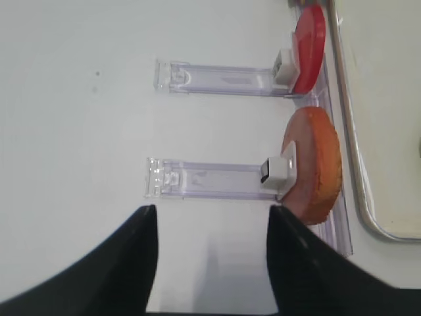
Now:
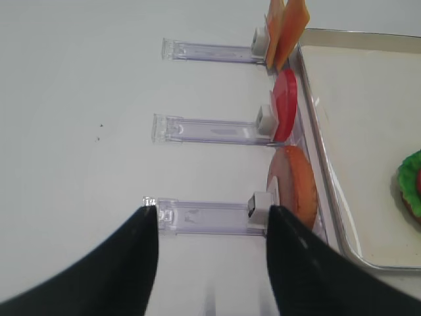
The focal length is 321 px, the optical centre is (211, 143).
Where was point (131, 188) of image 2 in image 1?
[134, 147]
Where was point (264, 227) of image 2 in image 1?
[277, 193]
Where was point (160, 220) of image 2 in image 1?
[166, 185]
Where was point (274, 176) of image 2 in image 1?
[292, 141]
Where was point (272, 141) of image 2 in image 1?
[290, 92]
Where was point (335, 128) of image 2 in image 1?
[364, 75]
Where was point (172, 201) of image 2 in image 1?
[178, 162]
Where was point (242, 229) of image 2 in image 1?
[254, 193]
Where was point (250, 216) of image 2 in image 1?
[262, 182]
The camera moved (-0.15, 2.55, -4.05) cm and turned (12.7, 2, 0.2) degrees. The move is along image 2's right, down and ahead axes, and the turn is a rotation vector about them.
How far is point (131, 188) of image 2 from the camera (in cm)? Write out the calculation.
In image 1: (134, 147)
Lens distortion: small
Without the rotation = (134, 147) rotated by (-12.7, -2, -0.2) degrees = (120, 220)
Shift in y = 220 - 188 = 32 px
Pixels from centre = 220 - 143 = 77 px
Depth = (focal length * move down - pixels from centre * move ahead) / shift = (321 * 2.55 - 77 * (-4.05)) / 32 = (818.55 - (-311.85)) / 32 = 1130.4 / 32 = 35.3 cm
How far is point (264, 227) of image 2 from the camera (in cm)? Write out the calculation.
In image 1: (277, 193)
Lens distortion: small
Without the rotation = (277, 193) rotated by (-12.7, -2, -0.2) degrees = (269, 269)
Shift in y = 269 - 227 = 42 px
Pixels from centre = 269 - 143 = 126 px
Depth = (focal length * move down - pixels from centre * move ahead) / shift = (321 * 2.55 - 126 * (-4.05)) / 42 = (818.55 - (-510.3)) / 42 = 1328.85 / 42 = 31.6 cm
